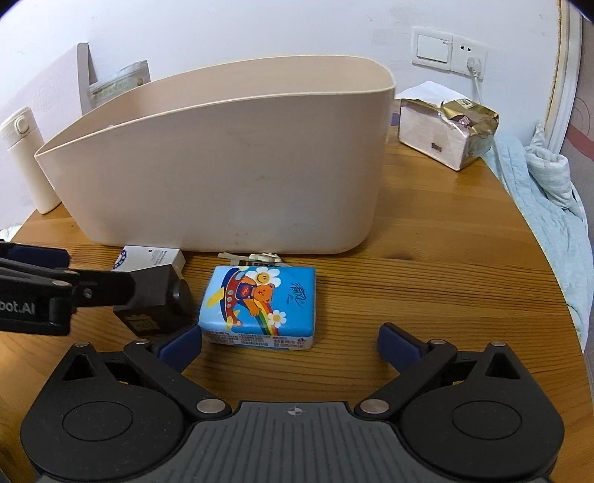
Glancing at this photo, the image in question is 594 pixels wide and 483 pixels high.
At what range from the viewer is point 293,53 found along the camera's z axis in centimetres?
45.4

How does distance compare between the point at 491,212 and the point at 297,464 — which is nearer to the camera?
the point at 297,464

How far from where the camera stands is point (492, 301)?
6.33 inches

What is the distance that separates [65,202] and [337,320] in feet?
0.802

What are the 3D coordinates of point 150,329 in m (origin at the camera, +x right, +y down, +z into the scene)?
(-0.092, 0.043, 0.155)

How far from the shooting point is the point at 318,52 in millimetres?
447

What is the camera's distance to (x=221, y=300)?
0.151 metres

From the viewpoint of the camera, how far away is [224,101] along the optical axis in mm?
106

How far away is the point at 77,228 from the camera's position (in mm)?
262

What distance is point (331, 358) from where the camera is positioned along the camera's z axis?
149 mm

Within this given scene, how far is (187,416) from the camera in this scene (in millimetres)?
56

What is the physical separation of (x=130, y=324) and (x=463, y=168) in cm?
36.8

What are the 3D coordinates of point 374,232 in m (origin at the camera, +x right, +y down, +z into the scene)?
(0.062, -0.023, 0.216)

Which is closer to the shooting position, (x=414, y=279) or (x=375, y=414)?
(x=375, y=414)

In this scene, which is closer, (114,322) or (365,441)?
(365,441)

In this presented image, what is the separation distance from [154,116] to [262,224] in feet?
0.300

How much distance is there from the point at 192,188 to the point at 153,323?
8.5cm
